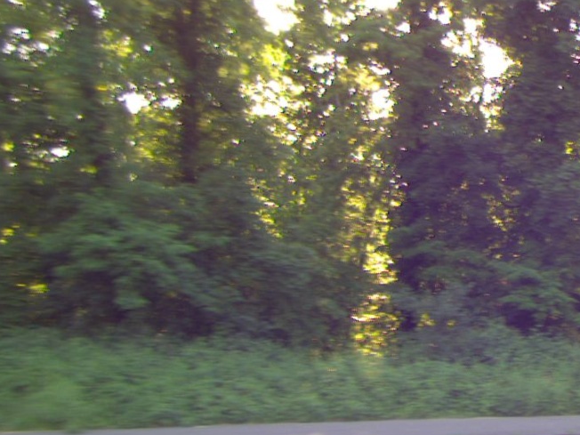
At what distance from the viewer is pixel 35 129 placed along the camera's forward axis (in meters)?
21.1

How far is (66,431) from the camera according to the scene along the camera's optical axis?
14.1 metres

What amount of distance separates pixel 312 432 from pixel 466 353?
6466 millimetres

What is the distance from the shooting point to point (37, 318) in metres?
21.7

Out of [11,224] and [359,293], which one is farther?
[359,293]

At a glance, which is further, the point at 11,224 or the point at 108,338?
the point at 11,224

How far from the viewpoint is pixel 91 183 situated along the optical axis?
22.7m

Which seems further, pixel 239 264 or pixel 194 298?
pixel 239 264

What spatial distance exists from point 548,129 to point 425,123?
3921 millimetres

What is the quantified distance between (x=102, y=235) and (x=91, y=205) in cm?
85

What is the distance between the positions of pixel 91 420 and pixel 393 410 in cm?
510

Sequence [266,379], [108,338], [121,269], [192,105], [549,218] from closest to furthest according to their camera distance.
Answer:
[266,379]
[108,338]
[549,218]
[121,269]
[192,105]

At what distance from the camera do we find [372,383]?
16750 mm

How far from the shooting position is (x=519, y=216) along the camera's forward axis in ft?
79.6

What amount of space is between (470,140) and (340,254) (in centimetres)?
542

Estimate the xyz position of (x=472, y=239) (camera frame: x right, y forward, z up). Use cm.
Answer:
(501, 2409, -54)

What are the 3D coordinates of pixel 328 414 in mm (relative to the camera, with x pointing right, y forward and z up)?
(679, 15979, -3405)

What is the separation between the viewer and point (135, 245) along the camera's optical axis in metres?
18.5

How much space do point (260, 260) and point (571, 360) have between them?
7706 millimetres

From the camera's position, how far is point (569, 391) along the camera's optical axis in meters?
17.2

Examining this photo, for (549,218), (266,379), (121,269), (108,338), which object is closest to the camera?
(266,379)

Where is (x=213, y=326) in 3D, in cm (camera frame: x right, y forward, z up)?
(-160, 2004, -229)

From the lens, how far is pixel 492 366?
707 inches
